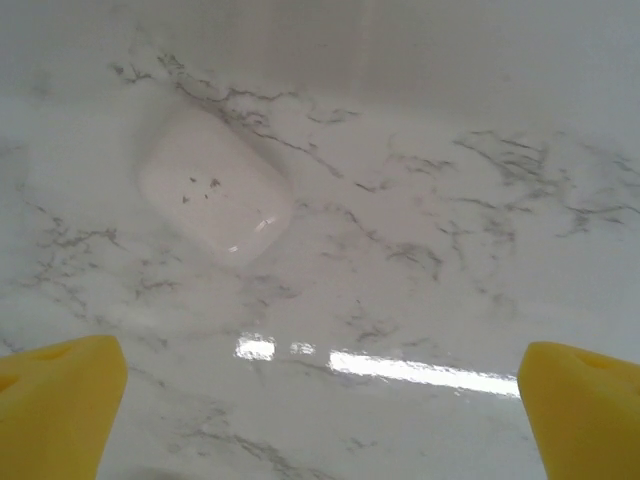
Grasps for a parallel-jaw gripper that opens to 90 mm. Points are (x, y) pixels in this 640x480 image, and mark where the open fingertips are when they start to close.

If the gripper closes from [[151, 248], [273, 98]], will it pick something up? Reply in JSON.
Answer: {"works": true}

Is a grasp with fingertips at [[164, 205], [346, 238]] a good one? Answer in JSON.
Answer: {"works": false, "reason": "finger_hits_object"}

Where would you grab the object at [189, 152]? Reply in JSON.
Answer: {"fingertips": [[173, 242], [274, 128]]}

